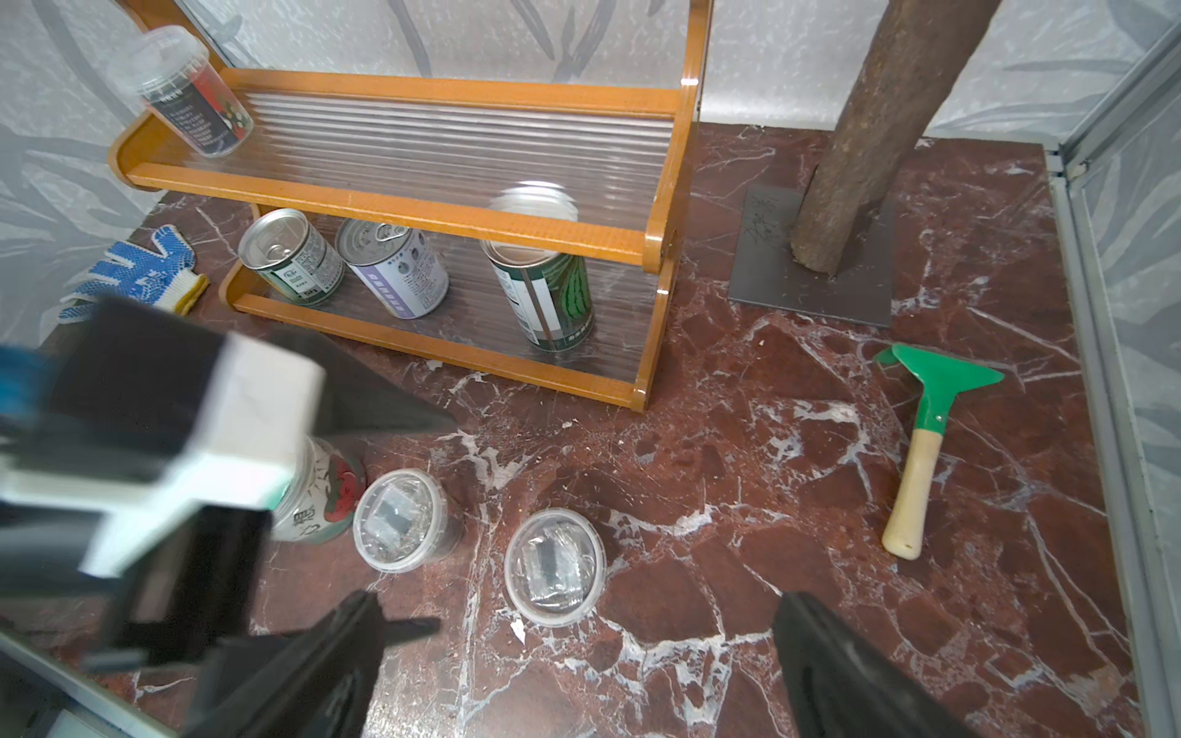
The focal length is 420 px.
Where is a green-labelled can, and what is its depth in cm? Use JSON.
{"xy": [543, 278], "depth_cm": 30.5}
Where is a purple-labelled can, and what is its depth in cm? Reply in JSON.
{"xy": [387, 254], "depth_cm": 37.2}
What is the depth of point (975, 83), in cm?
44.3
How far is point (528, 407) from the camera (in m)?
0.401
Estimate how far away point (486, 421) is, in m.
0.401
